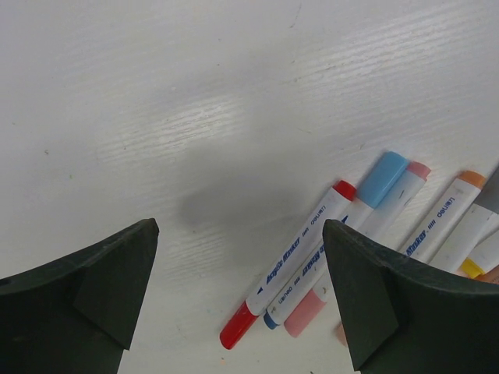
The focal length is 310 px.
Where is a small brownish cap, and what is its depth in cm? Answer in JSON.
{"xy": [470, 177], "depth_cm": 15.9}
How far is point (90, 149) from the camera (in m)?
0.168
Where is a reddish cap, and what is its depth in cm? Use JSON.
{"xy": [242, 321], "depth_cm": 18.4}
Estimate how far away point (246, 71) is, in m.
0.155
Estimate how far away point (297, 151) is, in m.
0.164
